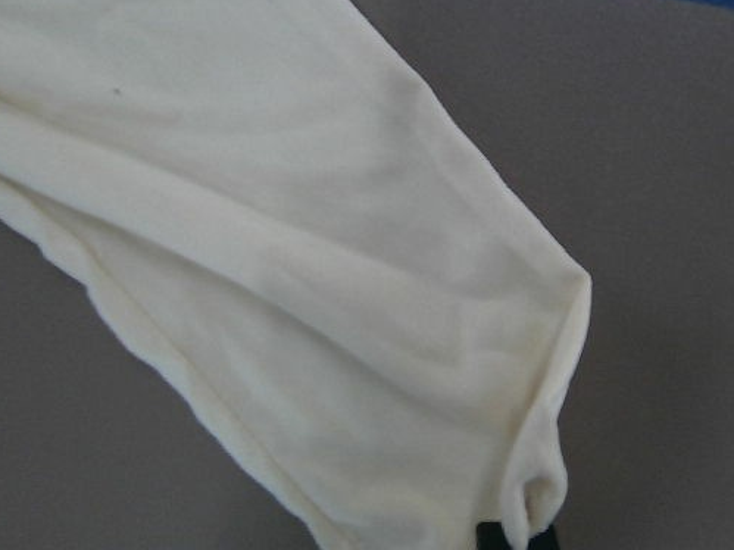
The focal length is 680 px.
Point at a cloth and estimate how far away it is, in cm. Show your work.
Location: (266, 203)
Opposite edges: (113, 331), (401, 60)
Size in pixels = √((401 - 113)² + (331 - 60)²) = 395 px
True size ≈ 11.6 cm
Depth = focal length · true size / size in pixels = 680 · 11.6 / 395 = 20.0 cm
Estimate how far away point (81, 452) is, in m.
0.210
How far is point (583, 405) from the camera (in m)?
0.202
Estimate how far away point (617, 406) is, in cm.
20.1
